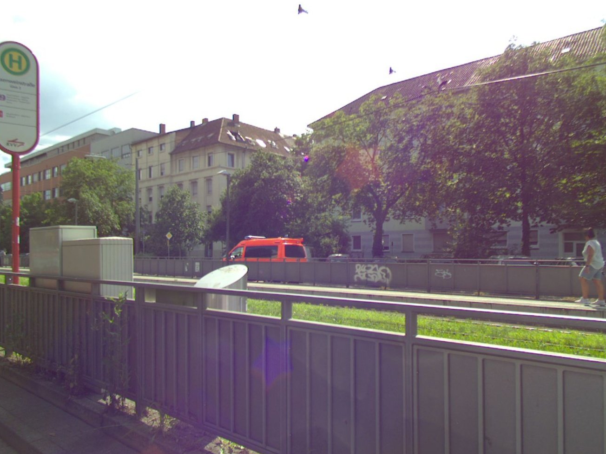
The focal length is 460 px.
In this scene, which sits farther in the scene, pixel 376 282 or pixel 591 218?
pixel 591 218

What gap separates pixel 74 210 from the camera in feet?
147

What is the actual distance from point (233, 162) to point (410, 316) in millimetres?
53400

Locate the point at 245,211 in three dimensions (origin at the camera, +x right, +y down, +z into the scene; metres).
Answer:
(-4.35, -1.08, 34.26)

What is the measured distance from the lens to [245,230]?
35.9 m

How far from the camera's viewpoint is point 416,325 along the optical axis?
9.05m

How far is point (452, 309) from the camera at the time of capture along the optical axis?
36.1 feet

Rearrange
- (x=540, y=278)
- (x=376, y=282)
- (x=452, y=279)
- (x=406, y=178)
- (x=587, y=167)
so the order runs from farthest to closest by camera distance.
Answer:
(x=406, y=178)
(x=587, y=167)
(x=376, y=282)
(x=452, y=279)
(x=540, y=278)

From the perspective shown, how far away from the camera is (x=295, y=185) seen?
34050mm

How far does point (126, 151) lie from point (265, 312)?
69.2m

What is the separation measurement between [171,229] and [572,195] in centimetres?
2691

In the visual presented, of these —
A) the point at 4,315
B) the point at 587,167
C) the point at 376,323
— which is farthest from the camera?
the point at 587,167

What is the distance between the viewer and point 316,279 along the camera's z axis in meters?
16.7

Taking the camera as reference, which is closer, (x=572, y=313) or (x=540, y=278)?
(x=572, y=313)

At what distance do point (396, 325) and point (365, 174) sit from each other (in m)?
19.4

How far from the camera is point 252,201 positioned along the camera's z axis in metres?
32.1

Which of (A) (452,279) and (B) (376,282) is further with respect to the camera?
(B) (376,282)

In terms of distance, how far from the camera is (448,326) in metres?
9.00

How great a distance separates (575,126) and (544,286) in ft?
44.3

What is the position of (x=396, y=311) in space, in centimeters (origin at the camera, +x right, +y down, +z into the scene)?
(231, 206, 1172)

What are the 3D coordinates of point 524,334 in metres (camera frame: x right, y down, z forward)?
(3.83, 1.82, 8.34)

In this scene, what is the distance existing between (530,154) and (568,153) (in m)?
2.33

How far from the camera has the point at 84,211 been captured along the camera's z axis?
44555 millimetres
